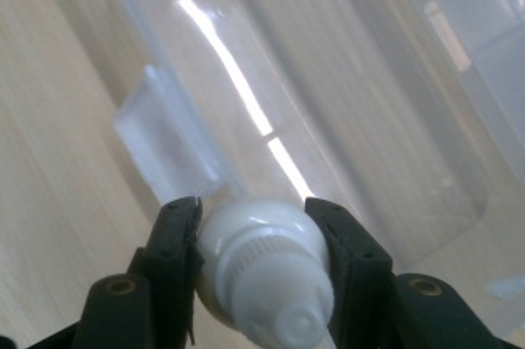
The camera is separated from the rounded white plastic tube at x=264, y=279 by 6.9 centimeters.
The rounded white plastic tube at x=264, y=279 measures 2.8 centimeters across.
